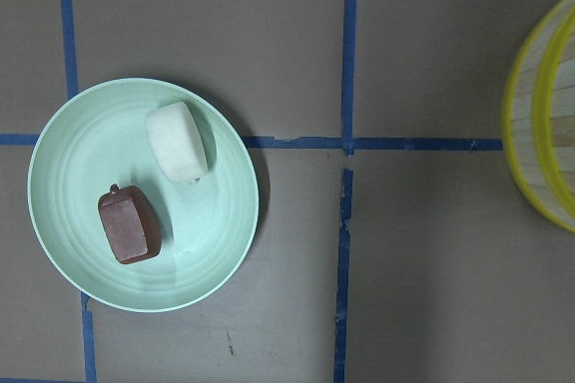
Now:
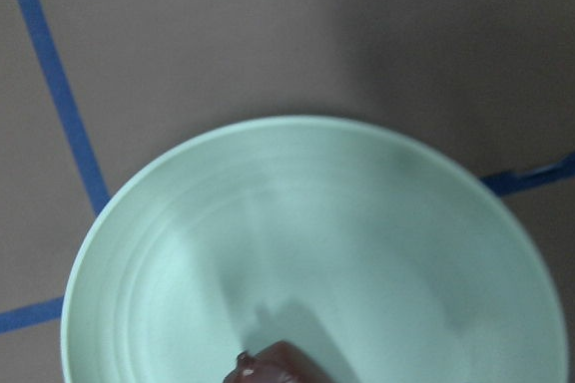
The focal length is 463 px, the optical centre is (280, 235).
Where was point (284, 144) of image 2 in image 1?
[164, 95]
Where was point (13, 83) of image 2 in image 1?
[44, 16]
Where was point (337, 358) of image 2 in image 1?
[163, 208]
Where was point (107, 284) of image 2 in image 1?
[61, 133]
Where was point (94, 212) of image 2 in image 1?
[66, 97]
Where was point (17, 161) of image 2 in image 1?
[34, 57]
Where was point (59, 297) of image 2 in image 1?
[34, 134]
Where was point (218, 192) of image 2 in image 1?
[129, 108]
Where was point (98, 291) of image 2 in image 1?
[56, 135]
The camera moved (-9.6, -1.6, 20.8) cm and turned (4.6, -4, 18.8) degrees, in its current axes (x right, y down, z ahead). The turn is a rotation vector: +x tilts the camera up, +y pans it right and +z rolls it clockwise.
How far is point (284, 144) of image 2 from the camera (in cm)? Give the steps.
Same point in image 1: (164, 95)
Lens distortion: small
With the camera's turn undone = (164, 95) rotated by (-4.6, 4, -18.8) degrees = (168, 174)
Disparity in x = 168 - 284 = -116 px
Pixels from centre = 168 - 280 = -112 px
Depth = (focal length * move right - pixels from centre * move ahead) / disparity = (463 * (-9.6) - (-112) * 20.8) / (-116) = (-4444.8 - (-2329.6)) / (-116) = -2115.2 / (-116) = 18.2 cm
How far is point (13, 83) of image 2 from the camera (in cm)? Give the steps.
Same point in image 1: (44, 16)
Lens distortion: small
With the camera's turn undone = (44, 16) rotated by (-4.6, 4, -18.8) degrees = (41, 142)
Disparity in y = 142 - 83 = 59 px
Pixels from centre = 142 - 235 = -93 px
Depth = (focal length * move down - pixels from centre * move ahead) / disparity = (463 * (-1.6) - (-93) * 20.8) / 59 = (-740.8 - (-1934.4)) / 59 = 1193.6 / 59 = 20.2 cm
